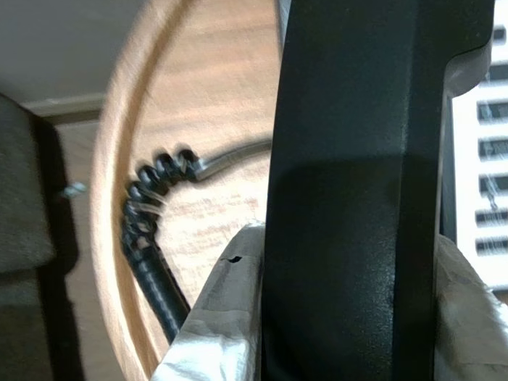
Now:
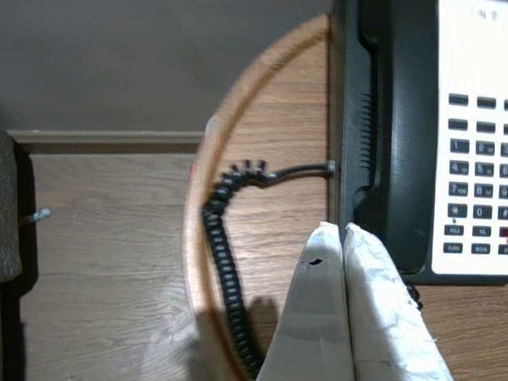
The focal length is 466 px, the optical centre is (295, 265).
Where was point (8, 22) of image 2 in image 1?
out of view
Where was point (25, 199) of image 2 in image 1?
[54, 175]
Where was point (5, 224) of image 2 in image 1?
[24, 208]
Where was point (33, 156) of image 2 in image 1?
[59, 127]
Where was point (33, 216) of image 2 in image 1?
[65, 192]
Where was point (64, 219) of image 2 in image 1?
hidden
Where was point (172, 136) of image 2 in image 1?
hidden
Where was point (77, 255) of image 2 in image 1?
hidden
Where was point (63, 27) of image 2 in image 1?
out of view
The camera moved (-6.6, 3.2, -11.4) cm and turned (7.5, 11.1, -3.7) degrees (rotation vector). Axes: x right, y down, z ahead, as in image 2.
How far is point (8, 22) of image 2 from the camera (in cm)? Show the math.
In image 1: out of view, so can't triangulate
Depth ~ 49.5 cm
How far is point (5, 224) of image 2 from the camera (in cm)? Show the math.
In image 1: (24, 208)
Lens distortion: small
Corrected for the turn = (24, 208) rotated by (-7.5, -11.1, 3.7) degrees = (-107, 243)
Shift in x = -107 - 5 = -112 px
Pixels from centre = -107 - 295 = -402 px
Depth = (focal length * move right - pixels from centre * move ahead) / shift = (466 * (-6.6) - (-402) * (-11.4)) / (-112) = (-3075.6 - 4582.8) / (-112) = -7658.4 / (-112) = 68.4 cm
